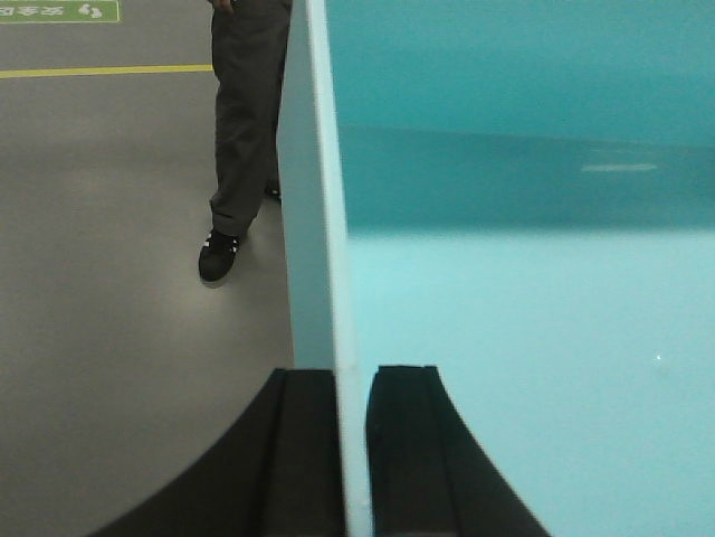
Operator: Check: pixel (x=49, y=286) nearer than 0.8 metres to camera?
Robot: no
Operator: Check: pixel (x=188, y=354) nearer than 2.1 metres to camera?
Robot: yes
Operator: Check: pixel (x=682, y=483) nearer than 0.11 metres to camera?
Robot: no
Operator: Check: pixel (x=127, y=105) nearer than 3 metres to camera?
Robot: yes
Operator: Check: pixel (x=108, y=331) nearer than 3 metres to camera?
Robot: yes
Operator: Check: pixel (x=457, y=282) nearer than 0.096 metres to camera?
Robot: no
